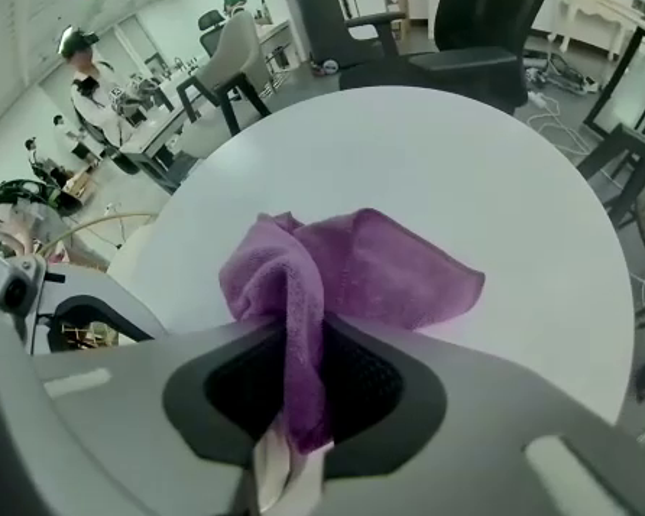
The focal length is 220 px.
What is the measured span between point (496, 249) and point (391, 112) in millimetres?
187

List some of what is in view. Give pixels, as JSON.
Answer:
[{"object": "crumpled purple cloth", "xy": [357, 272]}]

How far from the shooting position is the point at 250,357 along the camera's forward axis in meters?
0.081

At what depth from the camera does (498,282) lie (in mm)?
135

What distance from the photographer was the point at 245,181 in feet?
0.806

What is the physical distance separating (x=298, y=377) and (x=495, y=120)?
281mm

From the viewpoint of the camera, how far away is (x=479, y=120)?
0.175 metres

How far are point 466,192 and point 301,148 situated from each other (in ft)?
0.599

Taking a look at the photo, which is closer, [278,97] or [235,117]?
[235,117]

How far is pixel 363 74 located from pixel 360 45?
1.173 metres

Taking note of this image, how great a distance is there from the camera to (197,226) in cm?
24.3

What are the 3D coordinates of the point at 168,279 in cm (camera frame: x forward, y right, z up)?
(22.5, -17.4, -3.2)

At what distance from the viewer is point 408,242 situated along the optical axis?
15.5cm

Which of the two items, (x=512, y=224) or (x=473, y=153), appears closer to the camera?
(x=512, y=224)

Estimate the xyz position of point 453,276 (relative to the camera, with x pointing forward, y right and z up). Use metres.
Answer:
(0.142, 0.088, -0.016)

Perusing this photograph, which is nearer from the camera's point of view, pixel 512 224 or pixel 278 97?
pixel 512 224

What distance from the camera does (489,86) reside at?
0.991 ft

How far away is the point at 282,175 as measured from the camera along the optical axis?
231mm
